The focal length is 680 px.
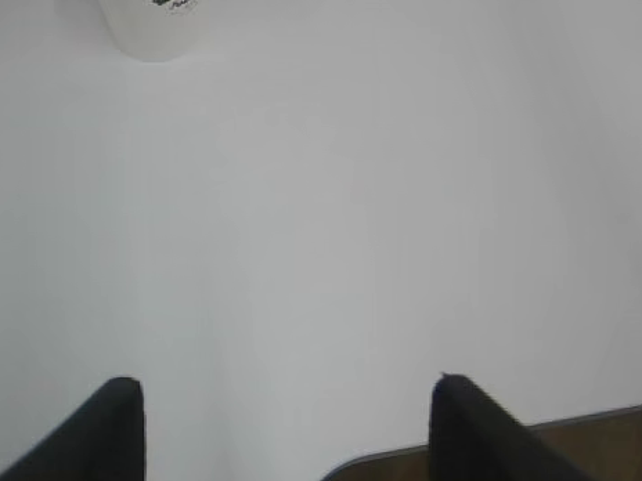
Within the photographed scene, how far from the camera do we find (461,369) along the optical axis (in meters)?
0.35

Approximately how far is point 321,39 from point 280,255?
163mm

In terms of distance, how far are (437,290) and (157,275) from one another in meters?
0.15

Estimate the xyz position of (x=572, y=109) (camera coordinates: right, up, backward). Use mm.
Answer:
(156, 82, -441)

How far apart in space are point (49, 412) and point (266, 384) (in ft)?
0.35

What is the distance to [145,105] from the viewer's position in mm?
414

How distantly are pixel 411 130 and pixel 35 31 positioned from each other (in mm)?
249

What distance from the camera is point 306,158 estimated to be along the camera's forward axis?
0.41 m

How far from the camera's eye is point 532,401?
1.140 feet

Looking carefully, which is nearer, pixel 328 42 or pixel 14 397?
pixel 14 397

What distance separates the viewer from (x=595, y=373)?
358 mm

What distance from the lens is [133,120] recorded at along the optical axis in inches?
16.04

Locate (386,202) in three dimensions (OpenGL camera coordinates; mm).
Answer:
(38, 22, -396)

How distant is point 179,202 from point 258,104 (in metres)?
0.09

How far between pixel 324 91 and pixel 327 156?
0.05 meters

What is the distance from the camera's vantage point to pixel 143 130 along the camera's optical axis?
1.328ft

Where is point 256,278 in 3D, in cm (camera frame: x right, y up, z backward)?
(-3.5, -2.1, -36.5)

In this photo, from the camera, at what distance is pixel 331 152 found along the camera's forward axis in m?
0.41

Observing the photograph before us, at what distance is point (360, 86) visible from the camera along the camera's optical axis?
436 millimetres
